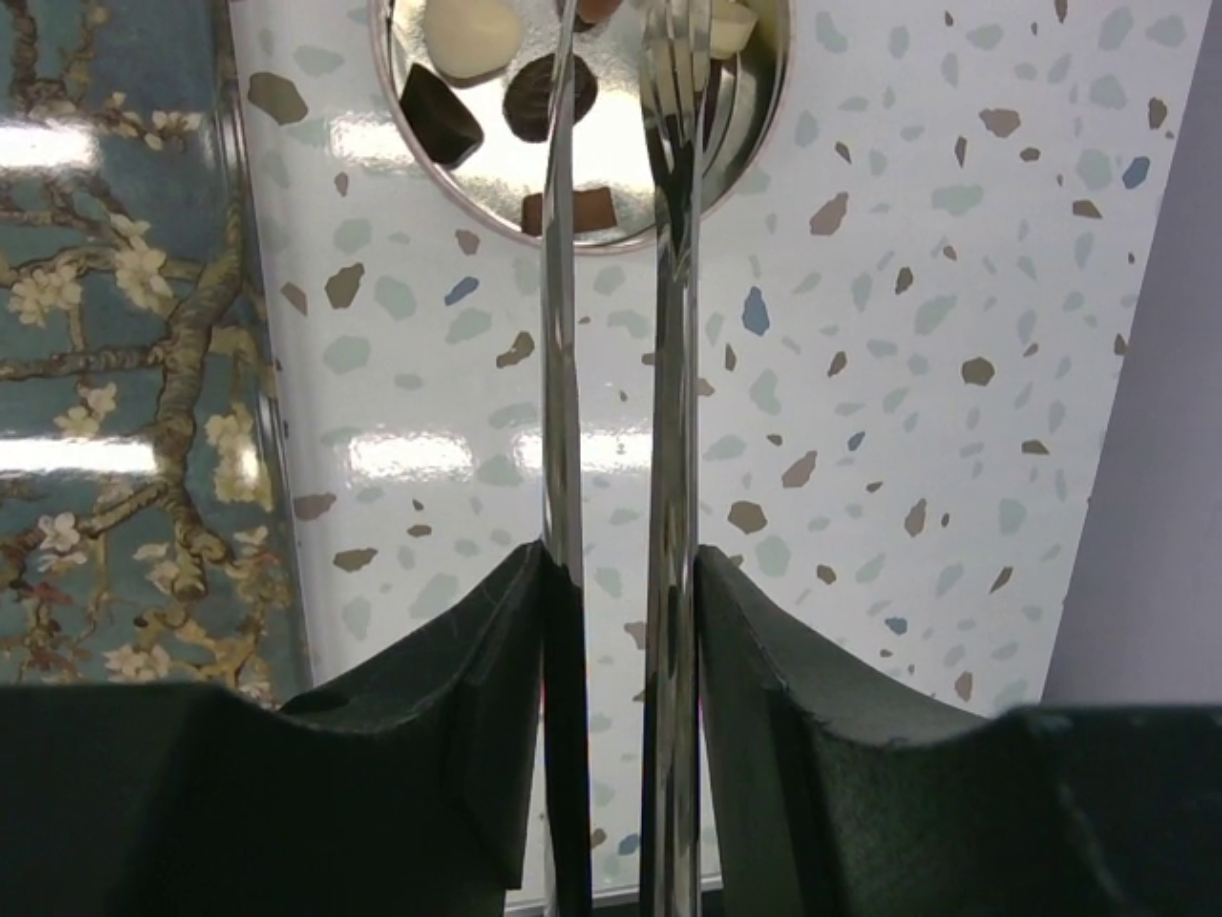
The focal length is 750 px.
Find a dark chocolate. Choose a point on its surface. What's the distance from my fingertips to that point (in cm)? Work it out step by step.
Where the fingertips would meet: at (618, 560), depth: about 14.9 cm
Dark chocolate: at (443, 123), depth: about 28.9 cm
Forward = object depth - fingertip depth = 28.9 - 14.9 = 14.0 cm
Right of the fingertips: about -6.9 cm
Down from the fingertips: about -15.2 cm
Total distance = sqrt(forward^2 + right^2 + down^2) = sqrt(14.0^2 + (-6.9)^2 + (-15.2)^2) = 21.8 cm
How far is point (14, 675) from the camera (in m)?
0.314
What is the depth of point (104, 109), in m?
0.261
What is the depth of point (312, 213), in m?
0.290
